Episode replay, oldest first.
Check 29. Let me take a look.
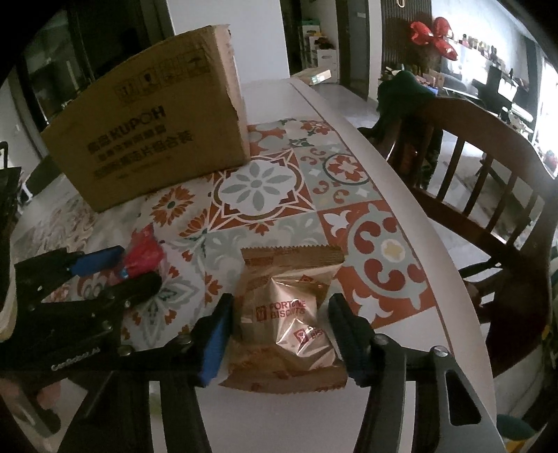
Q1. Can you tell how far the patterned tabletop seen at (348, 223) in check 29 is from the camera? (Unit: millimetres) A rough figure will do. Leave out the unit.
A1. 160

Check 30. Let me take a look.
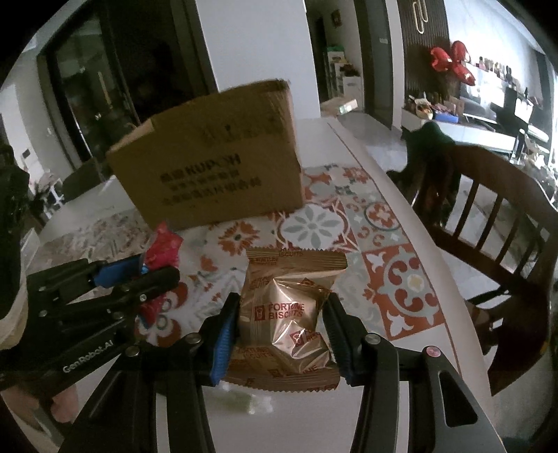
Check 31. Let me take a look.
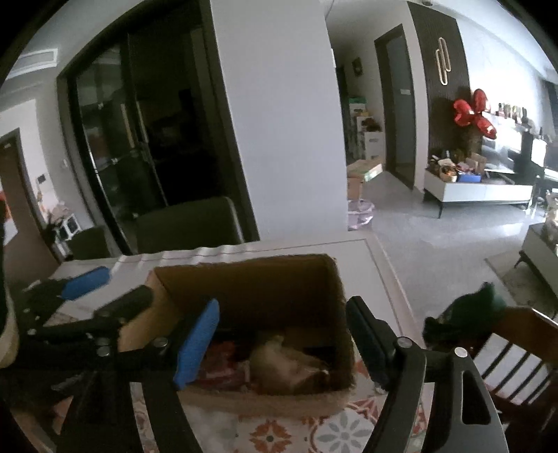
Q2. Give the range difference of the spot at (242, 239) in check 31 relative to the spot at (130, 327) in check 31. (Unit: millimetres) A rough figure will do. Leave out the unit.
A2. 407

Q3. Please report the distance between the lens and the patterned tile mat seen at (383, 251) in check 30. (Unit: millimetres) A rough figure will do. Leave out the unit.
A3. 213

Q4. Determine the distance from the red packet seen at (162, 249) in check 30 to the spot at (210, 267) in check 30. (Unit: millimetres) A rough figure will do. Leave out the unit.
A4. 98

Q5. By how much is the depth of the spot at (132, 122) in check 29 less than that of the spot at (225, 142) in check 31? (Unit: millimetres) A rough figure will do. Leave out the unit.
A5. 1067

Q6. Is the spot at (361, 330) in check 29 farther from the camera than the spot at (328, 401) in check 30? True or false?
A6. false

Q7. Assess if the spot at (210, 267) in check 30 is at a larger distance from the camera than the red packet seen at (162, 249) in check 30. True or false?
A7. true

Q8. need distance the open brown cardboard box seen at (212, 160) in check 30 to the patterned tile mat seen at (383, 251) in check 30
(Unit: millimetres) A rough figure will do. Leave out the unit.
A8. 207

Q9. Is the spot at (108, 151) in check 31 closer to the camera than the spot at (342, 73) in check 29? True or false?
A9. true

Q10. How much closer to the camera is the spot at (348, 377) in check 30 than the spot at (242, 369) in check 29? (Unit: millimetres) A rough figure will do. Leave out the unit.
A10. 24

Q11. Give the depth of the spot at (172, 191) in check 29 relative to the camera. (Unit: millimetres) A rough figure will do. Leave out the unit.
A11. 212

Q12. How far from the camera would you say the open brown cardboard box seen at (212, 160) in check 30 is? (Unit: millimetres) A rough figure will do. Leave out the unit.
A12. 211

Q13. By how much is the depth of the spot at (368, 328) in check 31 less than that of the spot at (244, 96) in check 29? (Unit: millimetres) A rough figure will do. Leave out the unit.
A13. 291

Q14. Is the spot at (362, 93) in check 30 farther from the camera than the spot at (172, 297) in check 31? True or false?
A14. true

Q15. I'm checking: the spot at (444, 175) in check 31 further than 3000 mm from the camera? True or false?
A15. false

